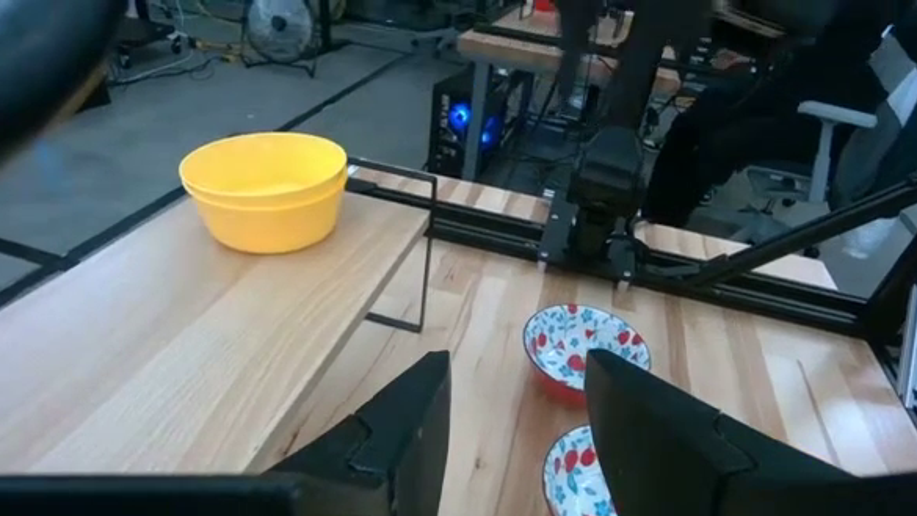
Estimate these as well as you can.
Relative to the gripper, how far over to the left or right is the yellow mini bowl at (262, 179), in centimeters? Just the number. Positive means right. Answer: -18.1
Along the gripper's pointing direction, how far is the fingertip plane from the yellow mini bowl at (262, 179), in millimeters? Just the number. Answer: 309
